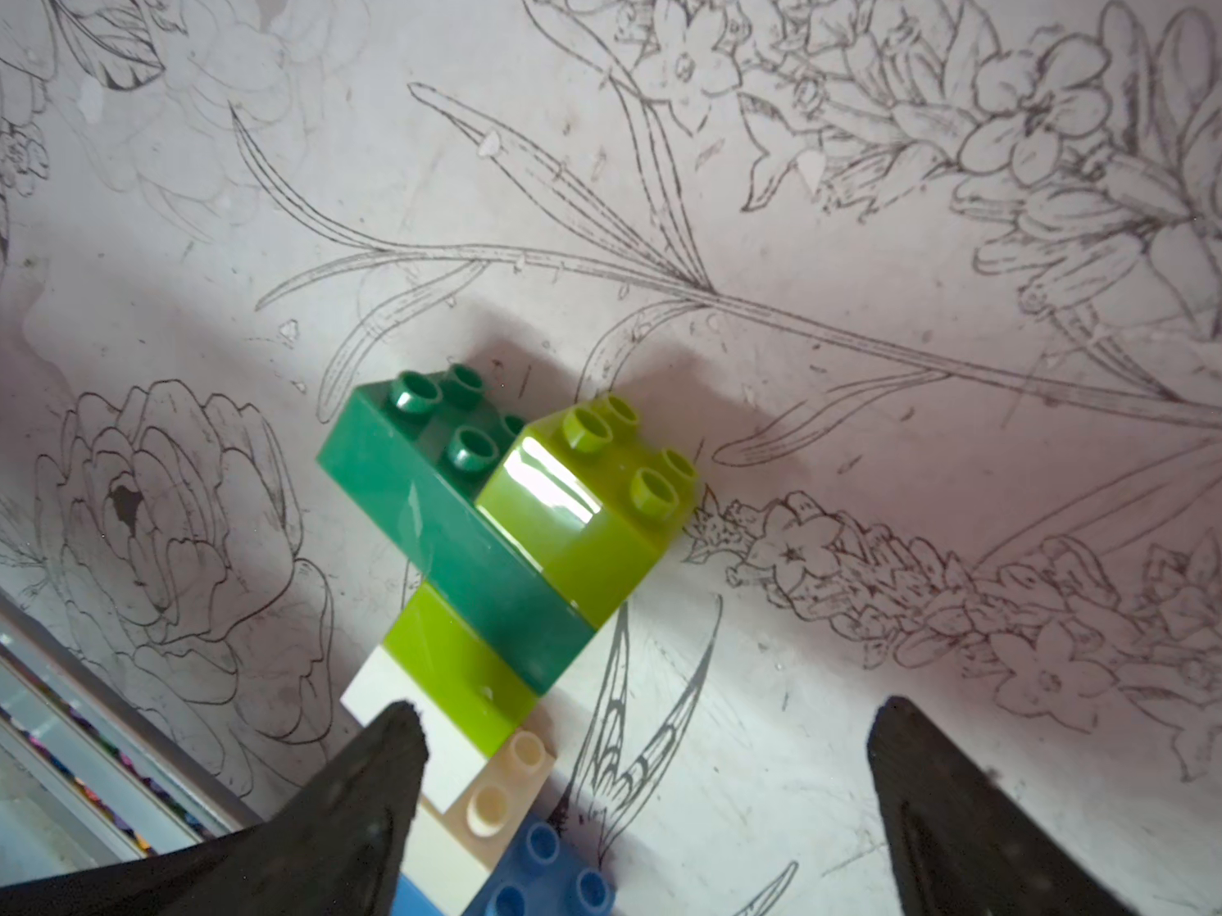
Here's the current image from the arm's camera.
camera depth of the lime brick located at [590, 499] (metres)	0.095
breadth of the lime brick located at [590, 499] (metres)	0.031
